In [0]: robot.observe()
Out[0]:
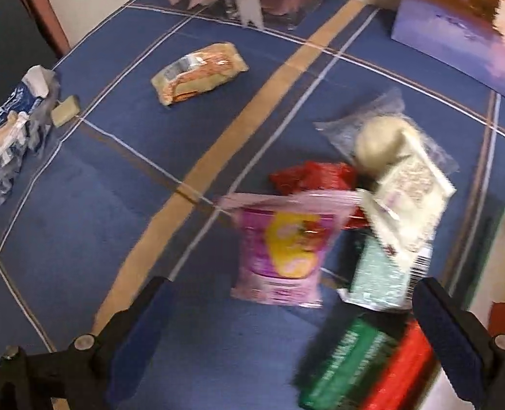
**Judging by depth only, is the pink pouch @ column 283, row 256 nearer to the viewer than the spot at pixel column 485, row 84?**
yes

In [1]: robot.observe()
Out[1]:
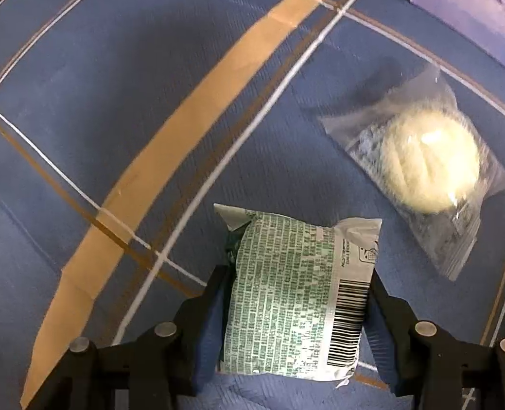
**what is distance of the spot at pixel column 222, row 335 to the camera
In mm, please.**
98 millimeters

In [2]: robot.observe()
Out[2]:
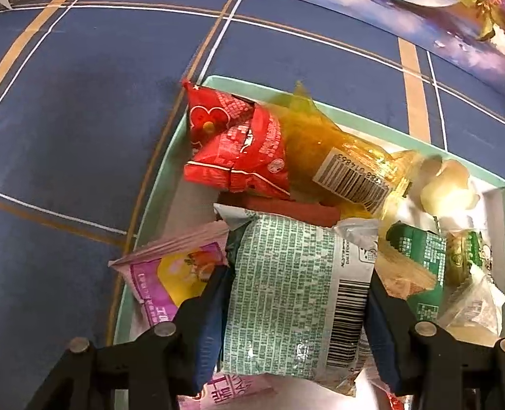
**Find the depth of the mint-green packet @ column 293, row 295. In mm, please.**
98 millimeters

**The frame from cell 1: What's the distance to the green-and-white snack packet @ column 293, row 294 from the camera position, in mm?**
99 millimeters

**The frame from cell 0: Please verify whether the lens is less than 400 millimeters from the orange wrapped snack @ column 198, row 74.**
yes

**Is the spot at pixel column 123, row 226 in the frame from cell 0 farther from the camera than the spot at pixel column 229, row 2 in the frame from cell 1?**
yes

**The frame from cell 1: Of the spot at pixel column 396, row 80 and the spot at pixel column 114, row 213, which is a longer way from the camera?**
the spot at pixel column 396, row 80

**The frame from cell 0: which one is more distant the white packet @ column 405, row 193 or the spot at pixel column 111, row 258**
the spot at pixel column 111, row 258

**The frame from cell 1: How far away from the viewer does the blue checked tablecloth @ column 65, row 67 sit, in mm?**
180 millimeters

